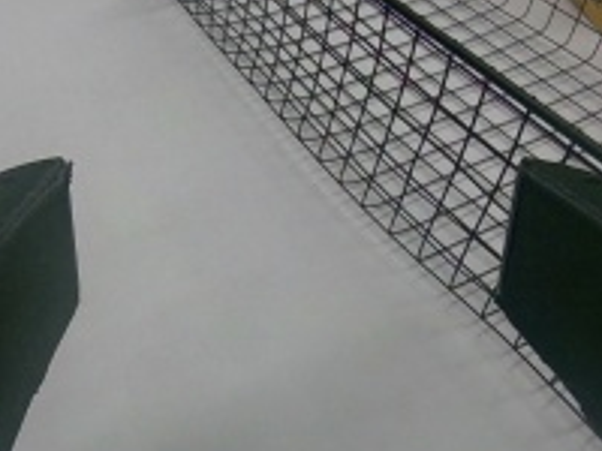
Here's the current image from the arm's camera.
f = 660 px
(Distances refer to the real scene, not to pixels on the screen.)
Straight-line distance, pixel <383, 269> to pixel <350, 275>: 1 centimetre.
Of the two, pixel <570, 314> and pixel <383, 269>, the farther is pixel <383, 269>.
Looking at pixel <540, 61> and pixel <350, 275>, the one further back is pixel <540, 61>.
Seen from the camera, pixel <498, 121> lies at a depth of 27 centimetres.
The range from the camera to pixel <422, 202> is 24 centimetres.
